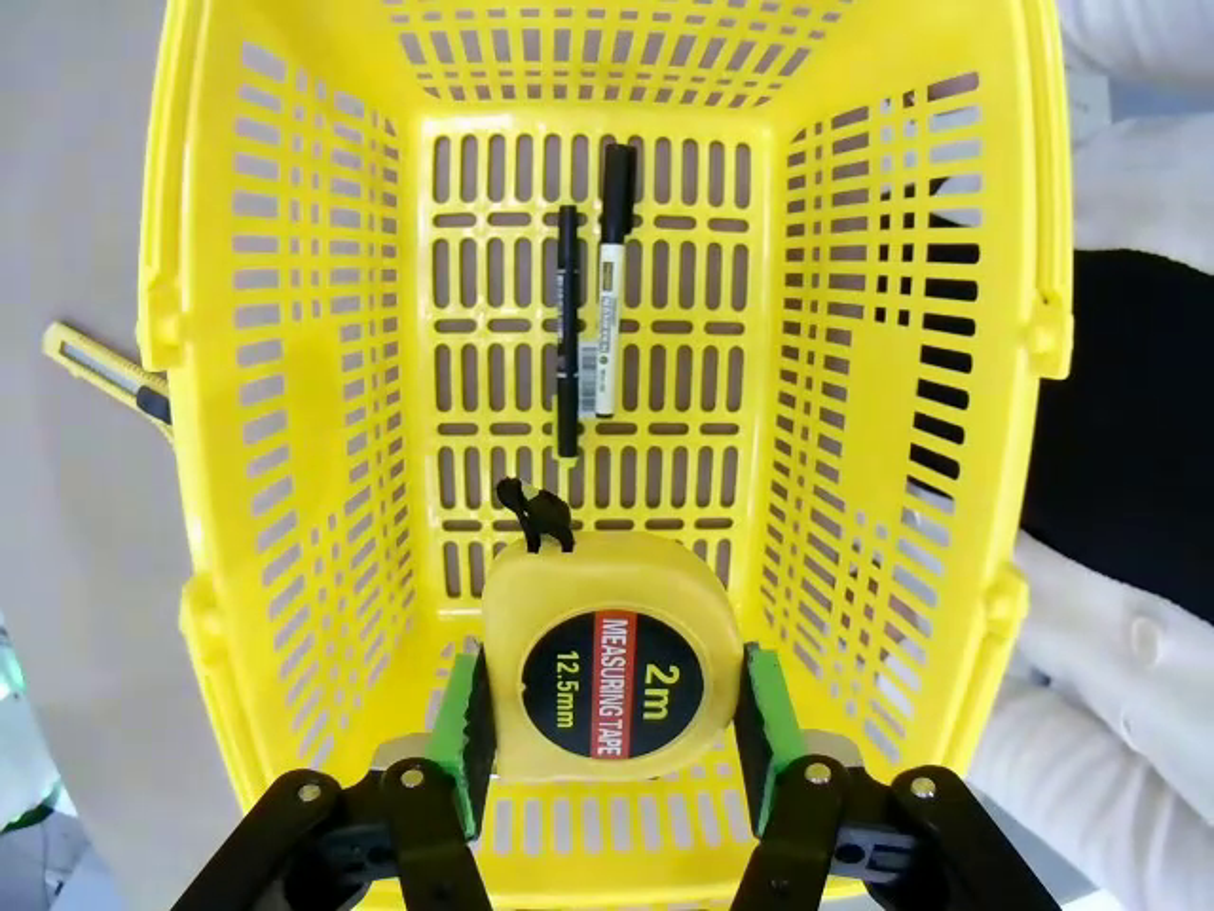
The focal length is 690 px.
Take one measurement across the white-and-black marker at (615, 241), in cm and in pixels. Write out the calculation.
Physical size ≈ 13.6 cm
Edge pixels: (607, 417), (620, 145)
Size in the image = √((620 - 607)² + (417 - 145)²) = 272 px
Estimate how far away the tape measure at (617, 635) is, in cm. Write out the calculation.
Physical size ≈ 4.9 cm
Edge pixels: (484, 635), (738, 635)
Size in the image = 738 - 484 = 254 px
Distance = focal length · physical size / size in the image = 690 · 4.9 / 254 = 13.3 cm
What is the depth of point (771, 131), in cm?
31.4
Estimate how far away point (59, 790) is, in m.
0.415
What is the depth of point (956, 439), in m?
0.214
